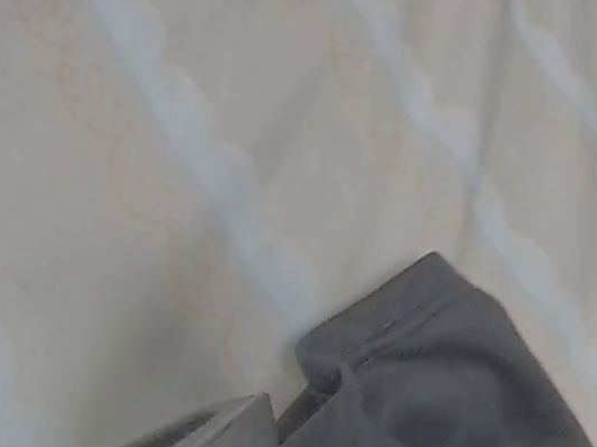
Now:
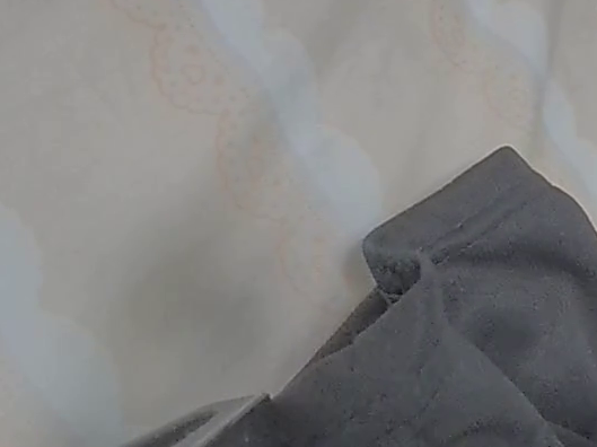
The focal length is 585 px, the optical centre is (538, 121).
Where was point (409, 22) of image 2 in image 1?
[348, 127]
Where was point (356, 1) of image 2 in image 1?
[299, 109]
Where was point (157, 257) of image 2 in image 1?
[117, 354]
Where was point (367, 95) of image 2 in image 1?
[307, 200]
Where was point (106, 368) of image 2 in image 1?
out of view
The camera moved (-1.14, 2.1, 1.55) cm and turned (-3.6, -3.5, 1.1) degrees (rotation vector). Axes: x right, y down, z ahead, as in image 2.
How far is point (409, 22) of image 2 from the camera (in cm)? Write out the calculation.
In image 1: (348, 127)
Lens distortion: small
Corrected for the turn = (348, 127) rotated by (3.6, 3.5, -1.1) degrees = (386, 94)
Disparity in y = 94 − 22 = 72 px
Pixels from centre = 94 − 121 = -27 px
Depth = (focal length × move down − pixels from centre × move ahead) ÷ disparity = (585 × 2.1 − (-27) × 1.55) ÷ 72 = (1228.5 − (-41.85)) ÷ 72 = 1270.35 ÷ 72 = 17.6 cm
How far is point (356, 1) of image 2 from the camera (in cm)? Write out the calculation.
In image 1: (299, 109)
Lens distortion: too large to triangulate
Estimated depth ≈ 16.3 cm
